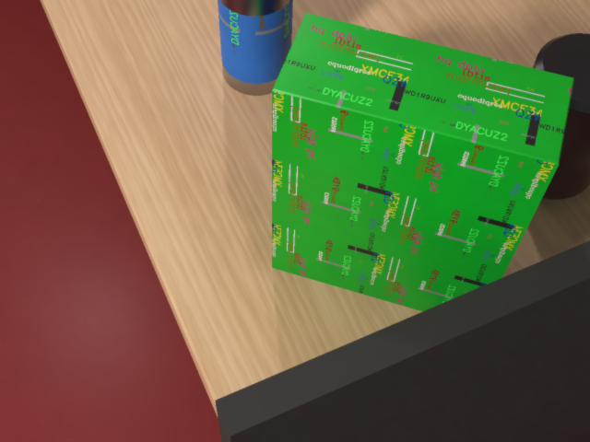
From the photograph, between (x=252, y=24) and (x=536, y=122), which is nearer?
(x=536, y=122)

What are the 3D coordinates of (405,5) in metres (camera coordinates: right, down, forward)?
(0.099, -0.194, 0.750)

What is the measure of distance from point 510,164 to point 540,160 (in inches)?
0.63

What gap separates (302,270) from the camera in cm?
59.2

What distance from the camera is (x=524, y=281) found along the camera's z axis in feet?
1.500

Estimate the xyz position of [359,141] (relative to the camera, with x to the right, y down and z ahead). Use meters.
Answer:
(0.035, -0.043, 0.452)

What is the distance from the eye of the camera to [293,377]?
0.425 metres

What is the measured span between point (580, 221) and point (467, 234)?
181mm

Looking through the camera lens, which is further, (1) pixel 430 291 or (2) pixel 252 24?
(2) pixel 252 24

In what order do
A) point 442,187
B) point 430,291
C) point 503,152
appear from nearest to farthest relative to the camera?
point 503,152, point 442,187, point 430,291

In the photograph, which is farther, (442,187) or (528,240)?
(528,240)

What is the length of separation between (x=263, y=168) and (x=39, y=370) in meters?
0.769

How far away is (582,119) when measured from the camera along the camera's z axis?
21.94 inches

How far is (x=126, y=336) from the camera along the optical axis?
1.305 metres

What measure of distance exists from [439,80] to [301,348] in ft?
0.718

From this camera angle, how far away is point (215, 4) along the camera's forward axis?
0.746m

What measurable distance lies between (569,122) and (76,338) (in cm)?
94.0

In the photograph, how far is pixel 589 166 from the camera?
0.605 m

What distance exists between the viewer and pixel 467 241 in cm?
49.9

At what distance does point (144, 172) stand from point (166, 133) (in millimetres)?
41

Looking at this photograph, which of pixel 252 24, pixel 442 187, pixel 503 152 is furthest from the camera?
pixel 252 24

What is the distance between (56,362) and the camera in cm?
128.0

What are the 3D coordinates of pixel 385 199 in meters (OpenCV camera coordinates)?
(0.053, -0.013, 0.489)
